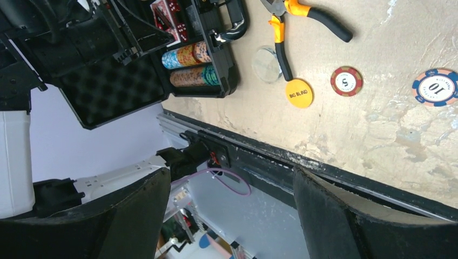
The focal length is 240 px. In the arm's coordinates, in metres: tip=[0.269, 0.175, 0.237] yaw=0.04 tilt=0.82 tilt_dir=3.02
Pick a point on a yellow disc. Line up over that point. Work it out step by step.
Yellow disc: pixel (298, 90)
Spot straight below the gripper: (373, 68)
Error right in the image ≈ -0.089 m
Error up in the image ≈ -0.065 m
Image right, in the arm's axes = (cos(yaw), sin(yaw)) = (cos(0.04), sin(0.04)) = (0.999, 0.040)
Image up, in the arm's axes = (-sin(yaw), cos(yaw)) = (-0.040, 0.999)
Move = error right · image right + error up · image up = -0.089 · (0.999, 0.040) + (-0.065) · (-0.040, 0.999) = (-0.086, -0.068) m
Goal = tip + move = (0.269, 0.175) + (-0.086, -0.068) = (0.183, 0.107) m
Length of the move = √((-0.086)² + (-0.068)²) = 0.110 m
Lined up already (within 0.02 m)? 0.110 ≥ 0.02, so no
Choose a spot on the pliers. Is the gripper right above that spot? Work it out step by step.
Pliers: pixel (331, 24)
Spot straight below the gripper: (373, 68)
Error right in the image ≈ -0.055 m
Error up in the image ≈ 0.040 m
Image right, in the arm's axes = (cos(yaw), sin(yaw)) = (cos(0.04), sin(0.04)) = (0.999, 0.040)
Image up, in the arm's axes = (-sin(yaw), cos(yaw)) = (-0.040, 0.999)
Move = error right · image right + error up · image up = -0.055 · (0.999, 0.040) + 0.040 · (-0.040, 0.999) = (-0.057, 0.038) m
Goal = tip + move = (0.269, 0.175) + (-0.057, 0.038) = (0.212, 0.213) m
Length of the move = √((-0.057)² + 0.038²) = 0.069 m
Lined up (within 0.02 m)? 0.069 ≥ 0.02, so no
